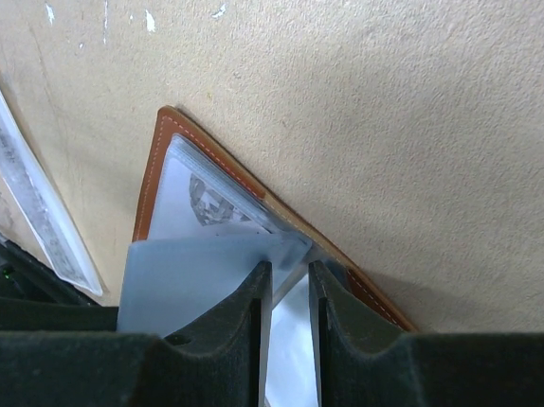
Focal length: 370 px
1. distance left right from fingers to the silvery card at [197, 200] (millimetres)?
In the left-right direction, the silvery card at [197, 200] is displaced from the claw by 40 mm left.
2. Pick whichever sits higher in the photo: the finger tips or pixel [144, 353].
The finger tips are higher in the photo.
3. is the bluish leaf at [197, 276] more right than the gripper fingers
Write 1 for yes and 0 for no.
0
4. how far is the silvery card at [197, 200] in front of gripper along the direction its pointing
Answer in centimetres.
The forward distance from the fingertips along the gripper's axis to the silvery card at [197, 200] is 2.9 cm.
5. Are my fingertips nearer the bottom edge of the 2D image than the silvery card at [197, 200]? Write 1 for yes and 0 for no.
1.
